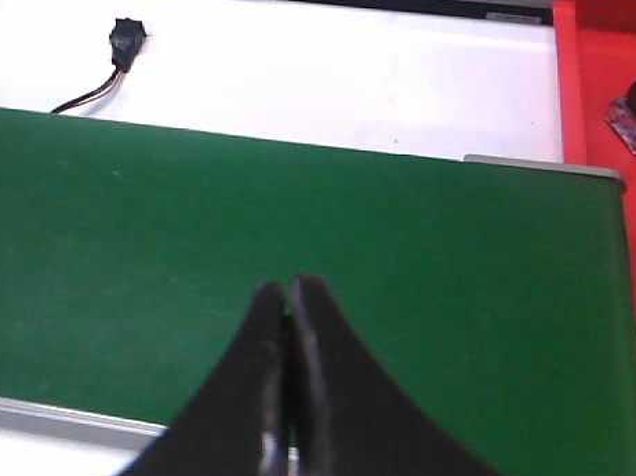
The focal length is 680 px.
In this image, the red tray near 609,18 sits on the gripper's right.
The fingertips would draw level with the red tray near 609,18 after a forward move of 375 mm.
